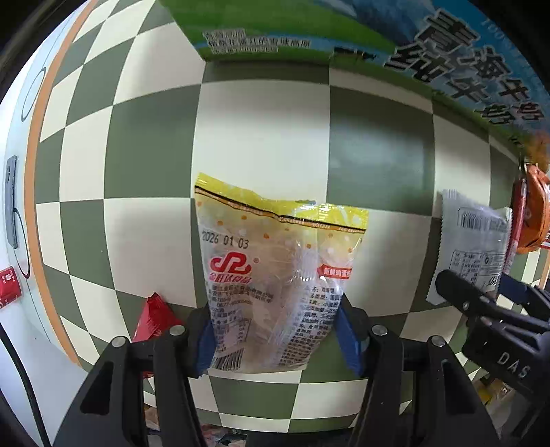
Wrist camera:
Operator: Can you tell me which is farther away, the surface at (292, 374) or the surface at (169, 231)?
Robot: the surface at (292, 374)
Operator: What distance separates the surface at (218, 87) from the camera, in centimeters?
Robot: roughly 9.3cm
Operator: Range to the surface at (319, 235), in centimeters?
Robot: roughly 9.3cm
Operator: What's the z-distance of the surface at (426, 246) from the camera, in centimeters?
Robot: roughly 10.9cm
